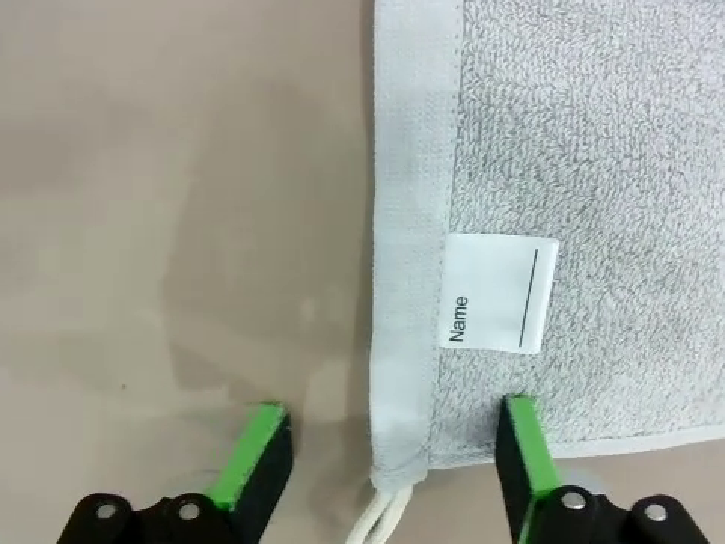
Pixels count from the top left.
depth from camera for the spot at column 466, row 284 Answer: 131 mm or so.
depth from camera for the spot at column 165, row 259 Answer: 125 mm or so.
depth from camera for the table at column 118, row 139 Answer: 113 mm or so.
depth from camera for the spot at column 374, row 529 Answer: 164 mm or so.
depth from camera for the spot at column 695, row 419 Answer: 155 mm or so.
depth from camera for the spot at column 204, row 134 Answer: 115 mm or so.
